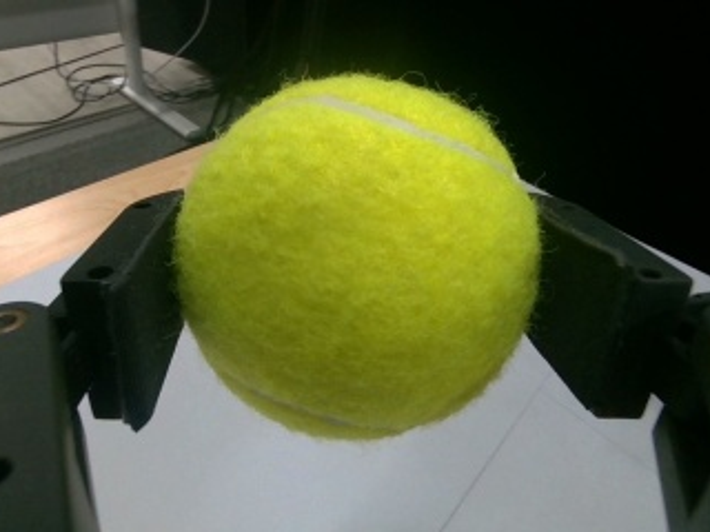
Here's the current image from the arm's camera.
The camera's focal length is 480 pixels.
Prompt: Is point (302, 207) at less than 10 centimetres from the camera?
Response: Yes

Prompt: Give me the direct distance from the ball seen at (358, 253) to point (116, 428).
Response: Roughly 23.6 centimetres.

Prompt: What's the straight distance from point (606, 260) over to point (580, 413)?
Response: Best guess: 28.6 centimetres.

